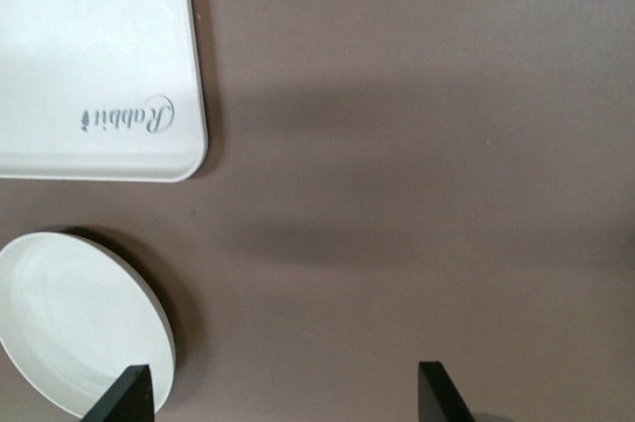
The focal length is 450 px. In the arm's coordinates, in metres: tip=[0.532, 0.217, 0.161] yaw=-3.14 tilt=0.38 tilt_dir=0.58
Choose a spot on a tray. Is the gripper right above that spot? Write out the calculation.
Tray: pixel (57, 54)
Where the gripper would land: (372, 222)
Gap right in the picture ≈ -0.243 m
Gap up in the picture ≈ 0.113 m
Picture right, in the arm's axes = (cos(yaw), sin(yaw)) = (cos(-3.14), sin(-3.14)) = (-1.000, -0.002)
Picture up, in the arm's axes = (-sin(yaw), cos(yaw)) = (0.002, -1.000)
Move = gap right * picture right + gap up * picture up = -0.243 * (-1.000, -0.002) + 0.113 * (0.002, -1.000) = (0.243, -0.113) m
Target = tip + move = (0.532, 0.217) + (0.243, -0.113) = (0.775, 0.104) m
Distance to move = sqrt(0.243^2 + (-0.113)^2) = 0.268 m
Lined up (within 0.02 m)? 0.268 >= 0.02, so no
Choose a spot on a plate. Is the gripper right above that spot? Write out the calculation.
Plate: pixel (75, 328)
Where the gripper would land: (372, 222)
Gap right in the picture ≈ -0.280 m
Gap up in the picture ≈ -0.135 m
Picture right, in the arm's axes = (cos(yaw), sin(yaw)) = (cos(-3.14), sin(-3.14)) = (-1.000, -0.002)
Picture up, in the arm's axes = (-sin(yaw), cos(yaw)) = (0.002, -1.000)
Move = gap right * picture right + gap up * picture up = -0.280 * (-1.000, -0.002) + (-0.135) * (0.002, -1.000) = (0.280, 0.136) m
Target = tip + move = (0.532, 0.217) + (0.280, 0.136) = (0.812, 0.353) m
Distance to move = sqrt(0.280^2 + 0.136^2) = 0.311 m
Lined up (within 0.02 m)? 0.311 >= 0.02, so no
